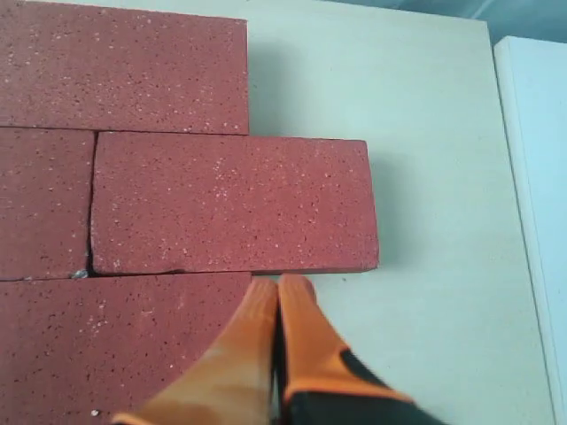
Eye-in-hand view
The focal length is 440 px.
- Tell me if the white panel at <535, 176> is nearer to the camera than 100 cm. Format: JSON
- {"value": true}
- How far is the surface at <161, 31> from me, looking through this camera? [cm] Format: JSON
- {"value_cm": 39.2}
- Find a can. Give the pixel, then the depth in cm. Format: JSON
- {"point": null, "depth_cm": null}
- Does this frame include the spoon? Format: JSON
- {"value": false}
